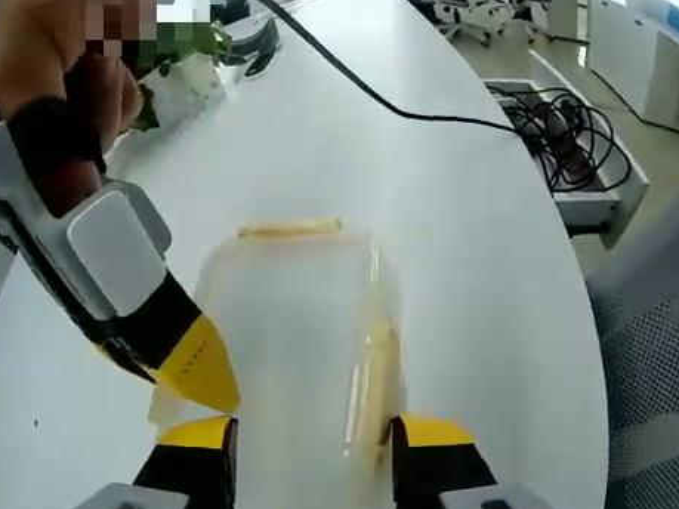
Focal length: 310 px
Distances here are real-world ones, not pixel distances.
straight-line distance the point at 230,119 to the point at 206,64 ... 151 mm
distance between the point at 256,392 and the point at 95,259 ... 170 mm
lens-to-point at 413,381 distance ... 180 mm
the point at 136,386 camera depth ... 225 mm
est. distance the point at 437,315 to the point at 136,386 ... 265 mm
